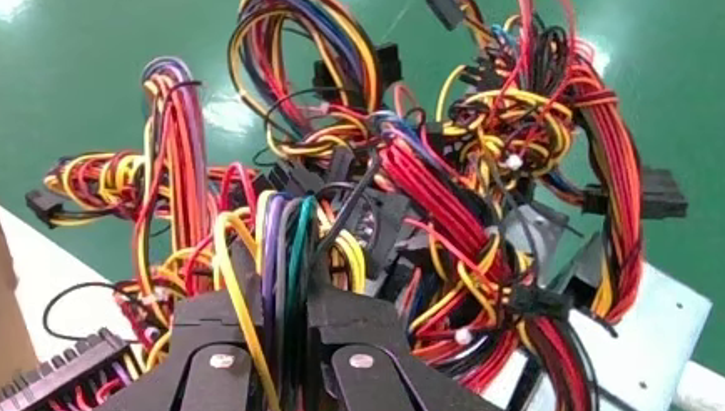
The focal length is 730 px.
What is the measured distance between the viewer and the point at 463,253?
0.273m

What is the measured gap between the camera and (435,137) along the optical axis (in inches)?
12.70

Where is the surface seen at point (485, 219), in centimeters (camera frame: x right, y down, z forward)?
(4.3, 0.6, 27.9)

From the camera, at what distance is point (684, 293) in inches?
15.34

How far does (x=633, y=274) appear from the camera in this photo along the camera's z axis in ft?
1.169

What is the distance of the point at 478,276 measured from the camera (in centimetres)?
27.4

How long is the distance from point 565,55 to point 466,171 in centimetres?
7.5

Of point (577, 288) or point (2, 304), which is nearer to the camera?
point (577, 288)

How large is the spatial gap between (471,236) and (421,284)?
4.1 cm

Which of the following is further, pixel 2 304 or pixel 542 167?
pixel 2 304

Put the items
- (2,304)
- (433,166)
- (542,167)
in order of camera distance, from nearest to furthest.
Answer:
(433,166)
(542,167)
(2,304)

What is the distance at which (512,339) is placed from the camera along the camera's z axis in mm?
293

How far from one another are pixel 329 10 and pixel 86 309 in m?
0.419

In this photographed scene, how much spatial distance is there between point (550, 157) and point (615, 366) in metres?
0.101

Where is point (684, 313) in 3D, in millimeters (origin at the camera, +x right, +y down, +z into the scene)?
(153, 53, 381)

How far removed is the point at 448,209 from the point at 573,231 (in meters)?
0.139

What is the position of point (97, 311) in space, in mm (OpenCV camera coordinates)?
(-250, 100, 655)

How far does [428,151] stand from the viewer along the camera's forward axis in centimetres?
29.6

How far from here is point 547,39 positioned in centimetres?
34.7

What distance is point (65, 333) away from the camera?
0.636m

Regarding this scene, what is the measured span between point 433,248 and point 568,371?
0.248ft

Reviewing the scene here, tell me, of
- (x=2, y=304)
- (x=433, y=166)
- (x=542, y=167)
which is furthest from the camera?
(x=2, y=304)
